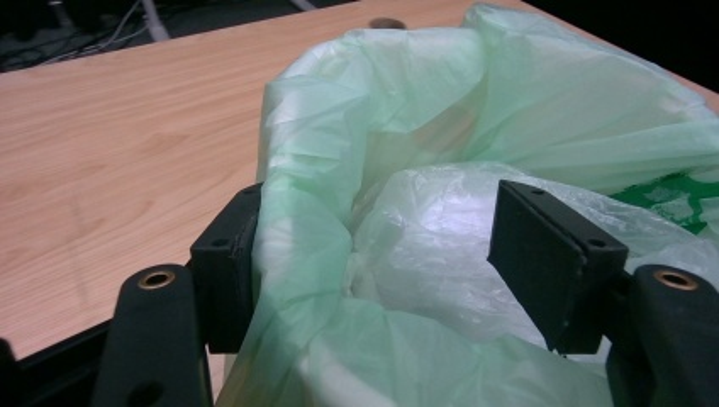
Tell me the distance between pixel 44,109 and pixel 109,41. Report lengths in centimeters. Approx. 170.3 centimetres.
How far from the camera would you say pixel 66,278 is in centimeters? Approx. 22.9 centimetres.
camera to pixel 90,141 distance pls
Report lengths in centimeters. Approx. 31.1 centimetres.
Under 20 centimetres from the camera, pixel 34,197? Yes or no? No.
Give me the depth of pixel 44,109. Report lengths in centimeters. Approx. 33.4 centimetres.
